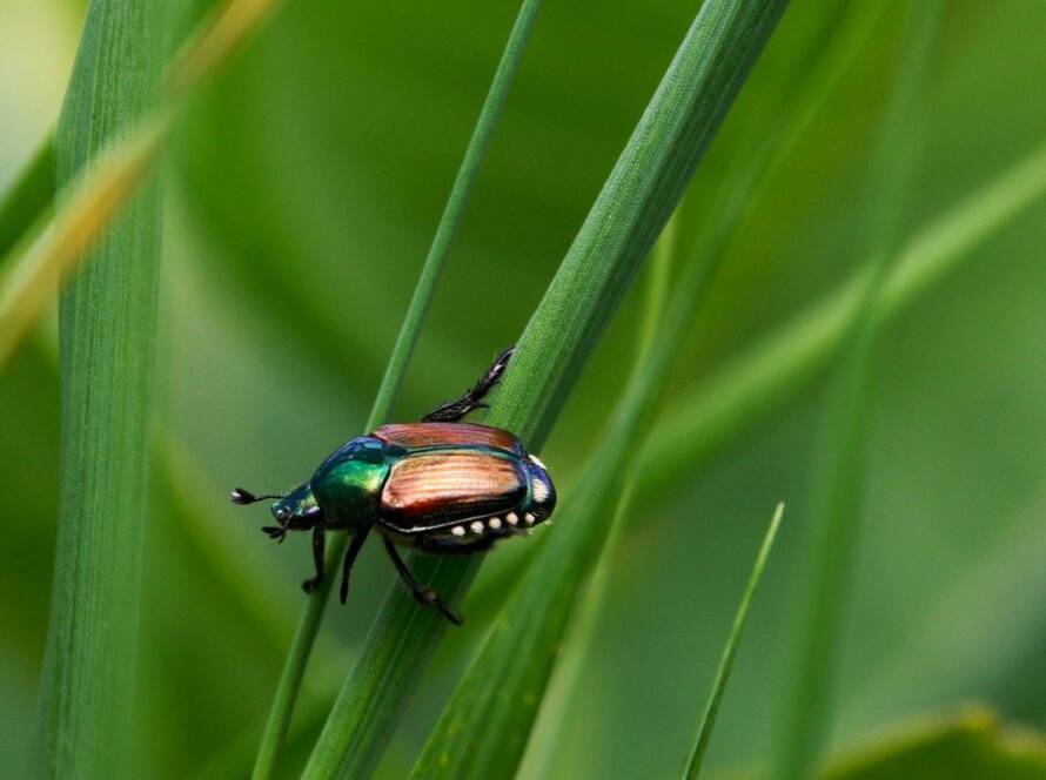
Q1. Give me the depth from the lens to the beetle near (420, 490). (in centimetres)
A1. 6.2 cm.

